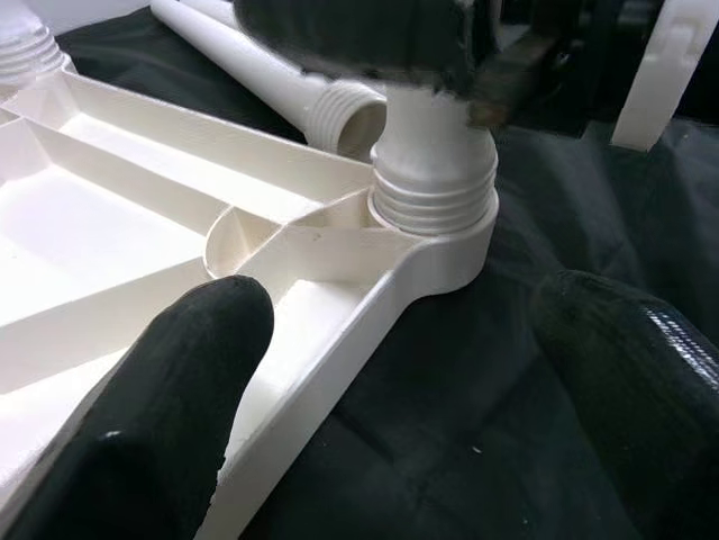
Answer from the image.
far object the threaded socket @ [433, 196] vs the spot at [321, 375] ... threaded socket @ [433, 196]
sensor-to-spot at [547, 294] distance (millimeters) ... 94
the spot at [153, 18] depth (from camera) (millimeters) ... 444
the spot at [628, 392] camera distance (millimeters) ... 69
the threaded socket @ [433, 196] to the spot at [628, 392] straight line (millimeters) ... 118
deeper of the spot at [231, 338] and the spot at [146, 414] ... spot at [231, 338]
